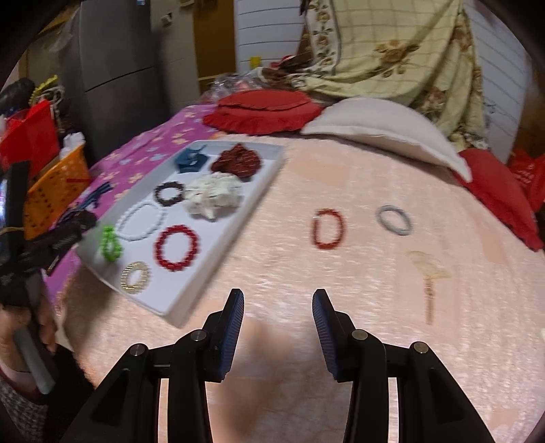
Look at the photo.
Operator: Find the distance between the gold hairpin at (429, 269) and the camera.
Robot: approx. 21.5 cm
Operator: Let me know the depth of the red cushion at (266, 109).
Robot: approx. 45.2 cm
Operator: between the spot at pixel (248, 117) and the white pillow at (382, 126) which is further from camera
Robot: the spot at pixel (248, 117)
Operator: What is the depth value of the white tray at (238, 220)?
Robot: approx. 24.6 cm
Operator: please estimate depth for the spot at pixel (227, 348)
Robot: approx. 7.3 cm
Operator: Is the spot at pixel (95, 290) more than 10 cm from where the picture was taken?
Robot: yes
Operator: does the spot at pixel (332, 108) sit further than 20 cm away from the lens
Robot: yes
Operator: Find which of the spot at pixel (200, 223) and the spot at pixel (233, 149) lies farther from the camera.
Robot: the spot at pixel (233, 149)
